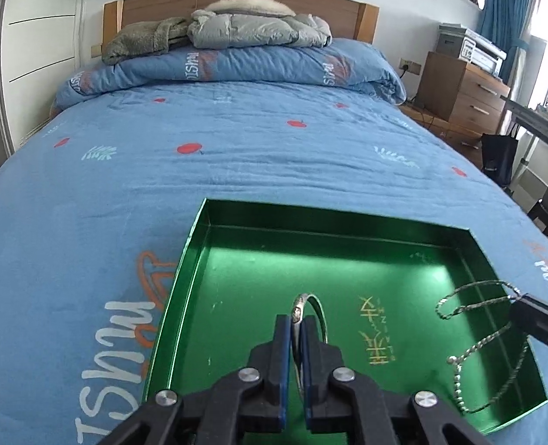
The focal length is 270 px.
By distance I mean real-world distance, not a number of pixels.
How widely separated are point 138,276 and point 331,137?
0.45m

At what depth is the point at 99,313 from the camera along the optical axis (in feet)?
0.58

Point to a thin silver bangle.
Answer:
(315, 307)

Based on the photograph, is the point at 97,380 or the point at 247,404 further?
the point at 97,380

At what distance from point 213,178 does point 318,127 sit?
315mm

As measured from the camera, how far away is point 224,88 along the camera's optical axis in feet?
2.65

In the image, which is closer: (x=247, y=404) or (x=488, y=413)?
(x=247, y=404)

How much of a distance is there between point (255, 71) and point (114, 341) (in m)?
1.02

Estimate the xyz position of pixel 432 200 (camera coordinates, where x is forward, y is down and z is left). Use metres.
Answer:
(0.372, -0.041, -0.251)

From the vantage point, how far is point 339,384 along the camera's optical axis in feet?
0.21

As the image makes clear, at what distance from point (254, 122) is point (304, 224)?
35.7 cm

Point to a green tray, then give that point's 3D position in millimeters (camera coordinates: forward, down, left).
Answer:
(230, 289), at (210, 54, 35)

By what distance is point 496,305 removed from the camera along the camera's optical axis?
0.622 ft

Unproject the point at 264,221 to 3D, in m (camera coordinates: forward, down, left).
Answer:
(0.261, -0.001, 0.009)

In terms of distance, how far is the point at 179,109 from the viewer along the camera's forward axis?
609 millimetres

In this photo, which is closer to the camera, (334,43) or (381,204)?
(381,204)

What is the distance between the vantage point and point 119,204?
0.29 meters

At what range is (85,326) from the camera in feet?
0.54

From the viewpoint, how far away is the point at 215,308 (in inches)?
7.71
